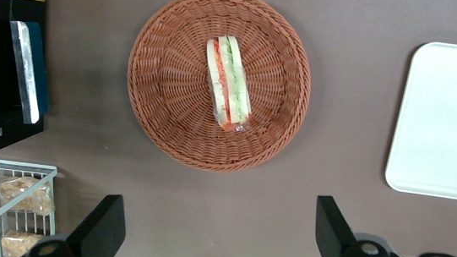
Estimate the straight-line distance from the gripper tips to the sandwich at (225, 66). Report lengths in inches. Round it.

Approximately 13 in

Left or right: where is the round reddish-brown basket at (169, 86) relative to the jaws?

Left

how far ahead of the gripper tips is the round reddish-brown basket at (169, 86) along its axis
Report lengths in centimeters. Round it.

Approximately 41 cm

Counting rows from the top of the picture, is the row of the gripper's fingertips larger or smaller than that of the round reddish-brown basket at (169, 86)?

Larger

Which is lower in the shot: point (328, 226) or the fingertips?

Point (328, 226)

